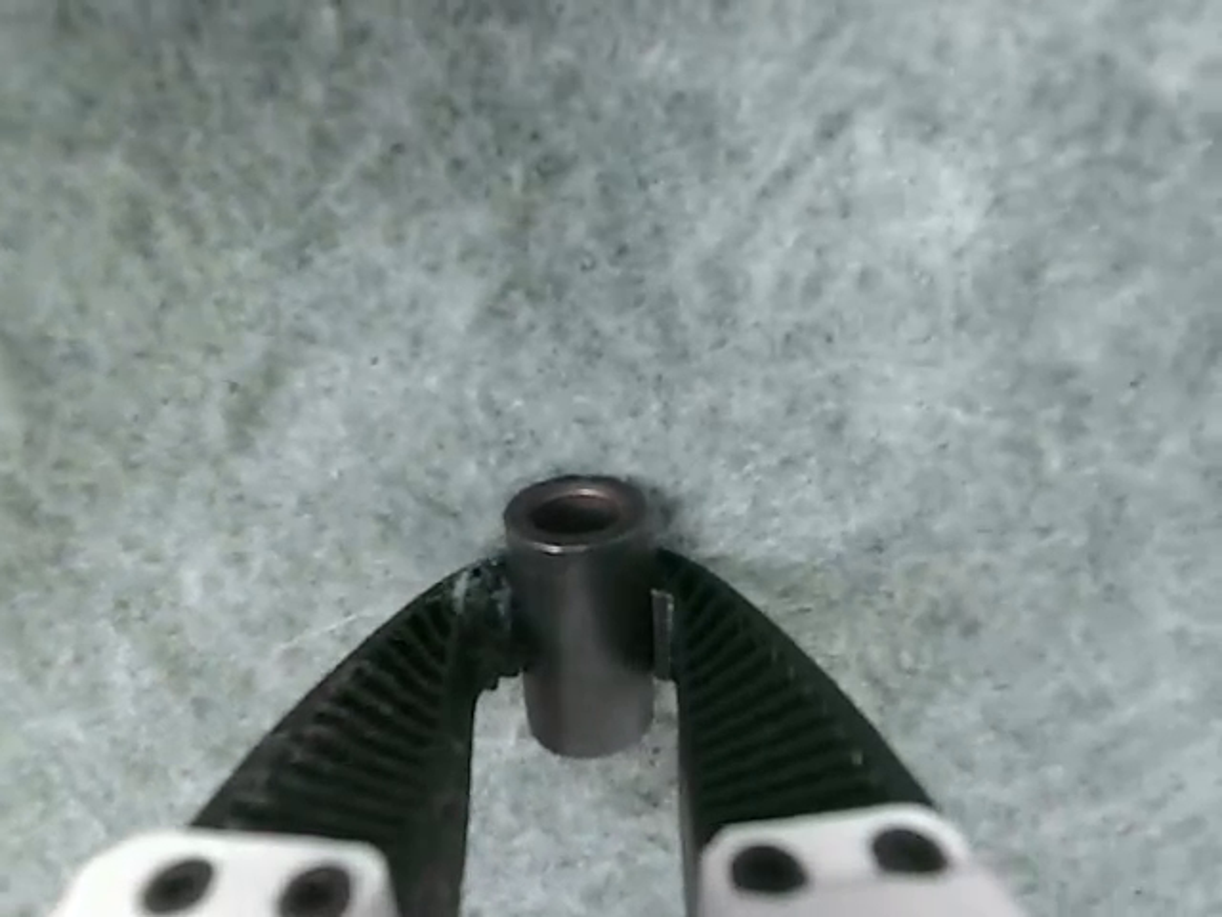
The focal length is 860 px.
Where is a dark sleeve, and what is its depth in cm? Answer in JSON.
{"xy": [579, 631], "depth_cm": 10.7}
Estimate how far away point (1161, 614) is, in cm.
12.1
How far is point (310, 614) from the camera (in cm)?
12.0
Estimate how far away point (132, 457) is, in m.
0.109
